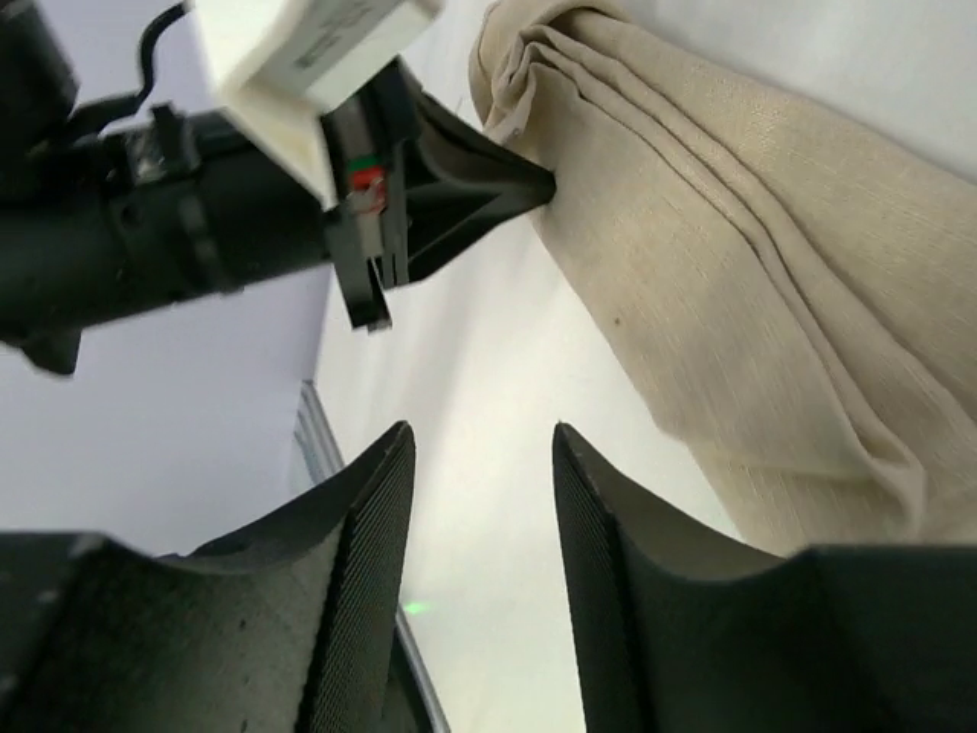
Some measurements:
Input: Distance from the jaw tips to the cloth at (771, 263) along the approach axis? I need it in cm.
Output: 5.8
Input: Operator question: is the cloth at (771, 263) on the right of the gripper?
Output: Yes
